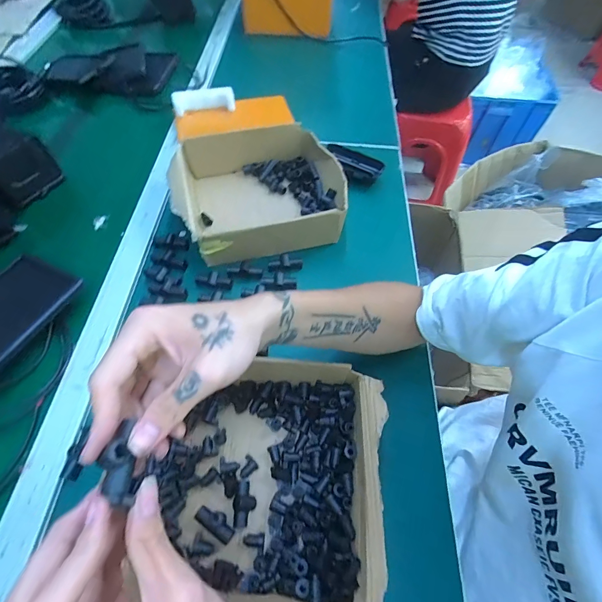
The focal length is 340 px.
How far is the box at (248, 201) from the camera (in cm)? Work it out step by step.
Edge pixels: (171, 209), (346, 177)
True size ≈ 27.6 cm
Apparent size = sqrt((346 - 171)^2 + (209 - 177)^2) = 178 px
Distance = focal length * true size / apparent size = 340 * 27.6 / 178 = 52.7 cm
